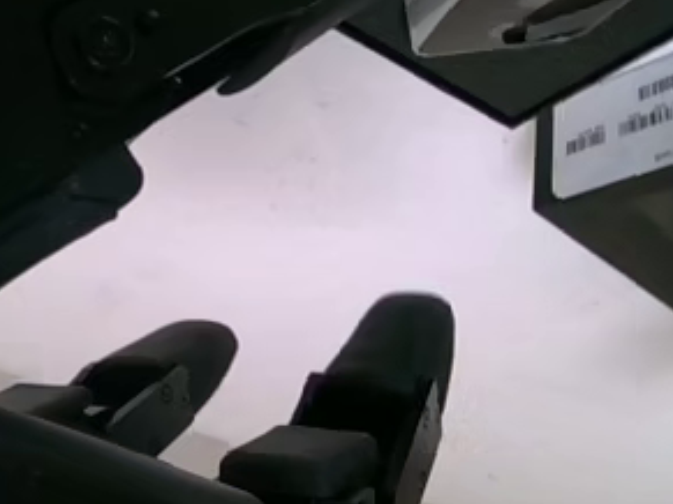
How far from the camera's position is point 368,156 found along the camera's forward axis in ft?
1.115

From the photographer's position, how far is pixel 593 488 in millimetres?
710

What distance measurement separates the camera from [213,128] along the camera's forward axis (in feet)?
1.080

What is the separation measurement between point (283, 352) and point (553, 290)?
0.171 metres

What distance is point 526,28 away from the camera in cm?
20.6

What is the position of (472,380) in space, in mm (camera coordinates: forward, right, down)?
(540, 77, 74)

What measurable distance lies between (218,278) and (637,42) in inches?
10.61

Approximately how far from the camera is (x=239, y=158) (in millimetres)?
347

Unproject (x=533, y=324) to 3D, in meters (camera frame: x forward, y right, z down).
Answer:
(0.462, 0.095, 0.036)

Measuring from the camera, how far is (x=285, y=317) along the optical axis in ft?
1.585

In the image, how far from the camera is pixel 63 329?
53.7cm

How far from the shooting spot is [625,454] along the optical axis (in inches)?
24.76

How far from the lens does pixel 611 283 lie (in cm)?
41.2

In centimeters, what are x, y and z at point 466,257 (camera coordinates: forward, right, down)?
(40.5, 5.5, 0.3)
